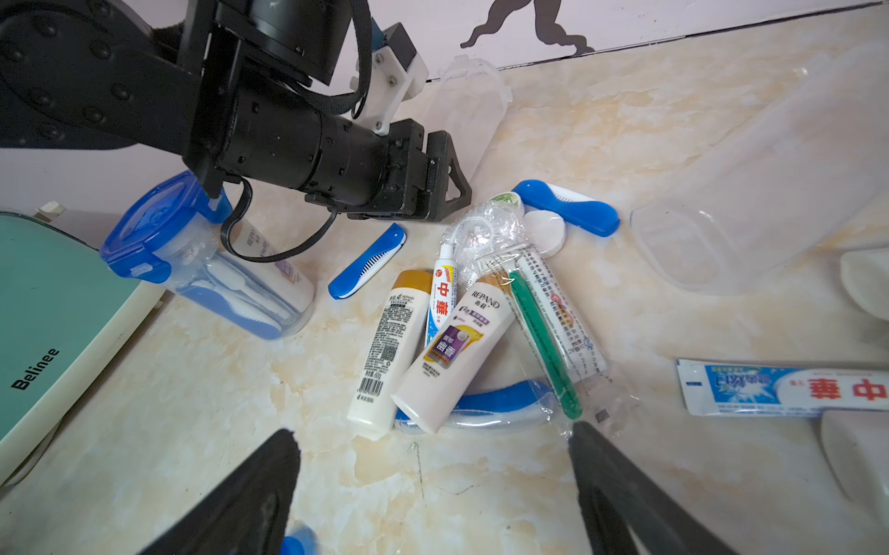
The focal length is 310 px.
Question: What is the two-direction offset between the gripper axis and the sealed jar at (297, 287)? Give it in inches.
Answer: To line the gripper up with the sealed jar at (297, 287) in its own frame, it should move 5.4 inches to the left and 2.7 inches down.

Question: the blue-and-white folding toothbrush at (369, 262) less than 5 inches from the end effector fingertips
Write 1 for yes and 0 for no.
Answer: 0

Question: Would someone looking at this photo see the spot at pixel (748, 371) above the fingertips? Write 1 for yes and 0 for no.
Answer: 1.

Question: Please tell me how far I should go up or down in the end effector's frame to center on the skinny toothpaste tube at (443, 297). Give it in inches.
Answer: For the arm to point straight at the skinny toothpaste tube at (443, 297), its up/down shift in gripper coordinates is 1.7 inches down.

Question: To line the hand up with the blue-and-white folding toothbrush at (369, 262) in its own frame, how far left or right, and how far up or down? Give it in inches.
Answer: You'd move 2.7 inches to the left and 2.1 inches down.

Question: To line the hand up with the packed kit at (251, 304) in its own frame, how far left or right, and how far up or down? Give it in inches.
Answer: The alignment correction needed for the packed kit at (251, 304) in the gripper's frame is 6.4 inches to the left and 2.5 inches down.

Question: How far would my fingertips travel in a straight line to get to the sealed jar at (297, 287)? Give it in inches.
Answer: Looks like 10.1 inches.

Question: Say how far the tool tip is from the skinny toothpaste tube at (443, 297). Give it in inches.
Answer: 6.2 inches away.

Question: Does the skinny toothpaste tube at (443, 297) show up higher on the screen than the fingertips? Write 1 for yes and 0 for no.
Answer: 1.

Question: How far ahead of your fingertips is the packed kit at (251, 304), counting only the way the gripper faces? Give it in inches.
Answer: About 6.7 inches, forward only.

